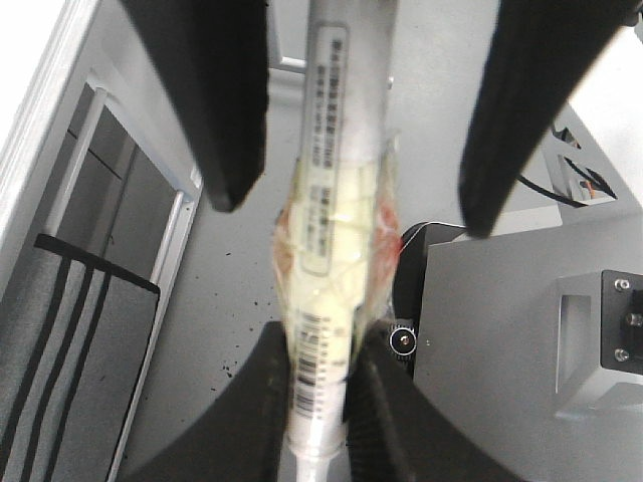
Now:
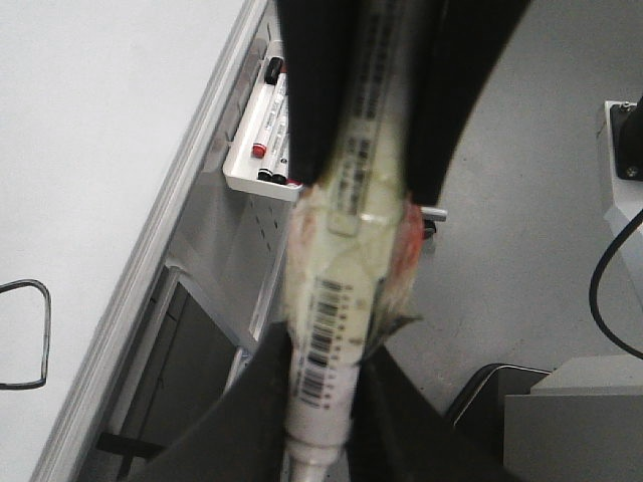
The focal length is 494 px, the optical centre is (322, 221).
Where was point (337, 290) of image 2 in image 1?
moved
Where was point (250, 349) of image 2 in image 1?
[193, 197]
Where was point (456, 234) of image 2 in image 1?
[400, 104]
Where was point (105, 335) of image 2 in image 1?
[27, 124]
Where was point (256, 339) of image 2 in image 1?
[197, 186]
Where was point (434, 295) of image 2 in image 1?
hidden
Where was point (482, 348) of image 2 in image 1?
[416, 210]
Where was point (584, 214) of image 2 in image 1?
hidden
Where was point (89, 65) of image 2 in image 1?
out of view
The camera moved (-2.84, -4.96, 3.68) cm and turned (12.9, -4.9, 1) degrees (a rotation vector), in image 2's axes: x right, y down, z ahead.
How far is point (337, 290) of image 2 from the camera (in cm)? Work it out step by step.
Match in image 1: it moved, so can't triangulate
Estimated depth ≈ 8.3 cm
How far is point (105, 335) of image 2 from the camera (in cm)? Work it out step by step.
Match in image 1: (27, 124)
Lens distortion: small
Corrected for the turn = (27, 124) rotated by (-12.9, 4.9, -1) degrees = (85, 243)
Parallax in y = 243 − 335 = -92 px
Pixels from centre = 243 − 221 = 22 px
Depth = (focal length × move down − pixels from centre × move ahead) / parallax = (494 × (-4.96) − 22 × 3.68) / (-92) = (-2450.24 − 80.96) / (-92) = -2531.2 / (-92) = 27.5 cm
